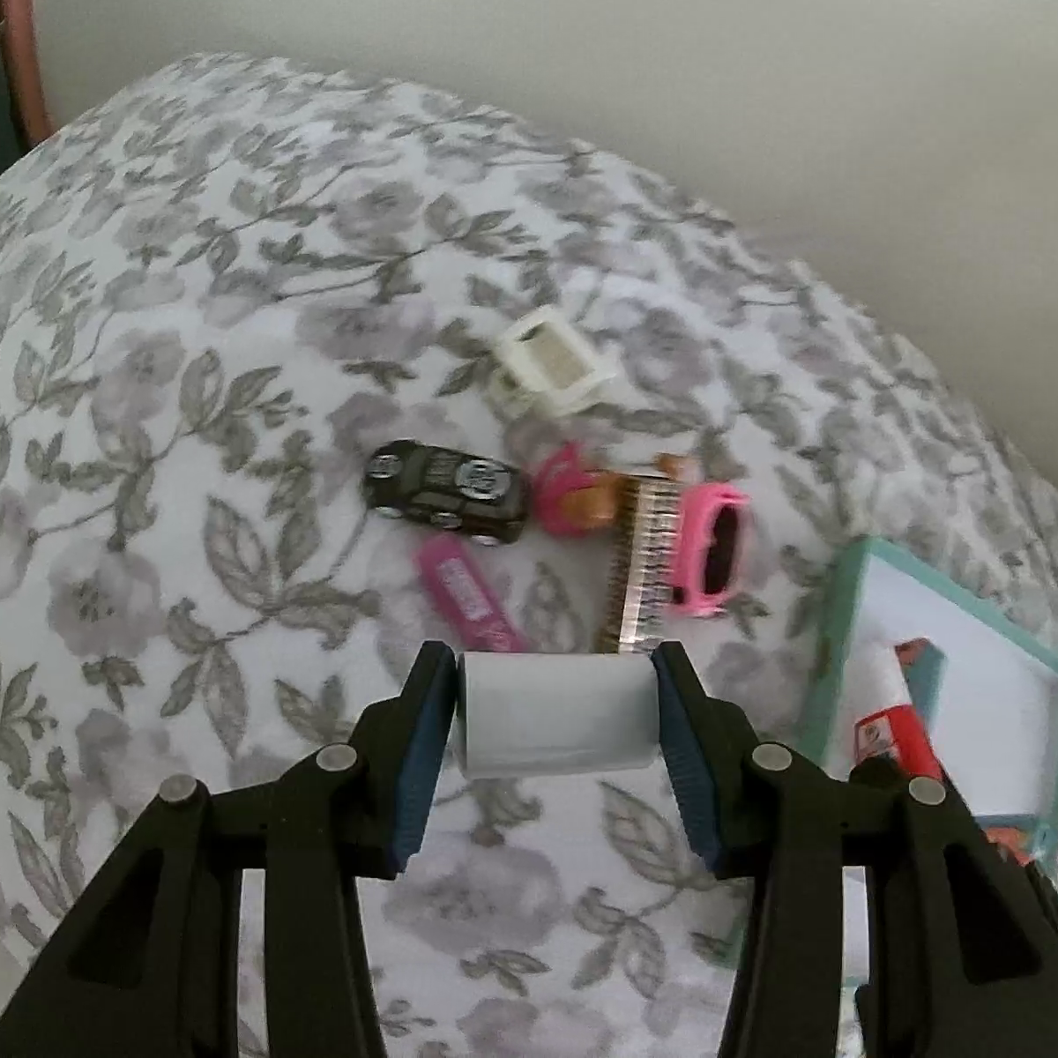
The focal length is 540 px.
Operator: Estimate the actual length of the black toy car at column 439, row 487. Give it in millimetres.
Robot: 73 millimetres
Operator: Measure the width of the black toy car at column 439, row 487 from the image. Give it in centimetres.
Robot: 3.3 centimetres
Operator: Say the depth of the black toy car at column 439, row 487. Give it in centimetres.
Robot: 21.5 centimetres
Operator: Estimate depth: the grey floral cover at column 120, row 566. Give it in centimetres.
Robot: 19.2 centimetres
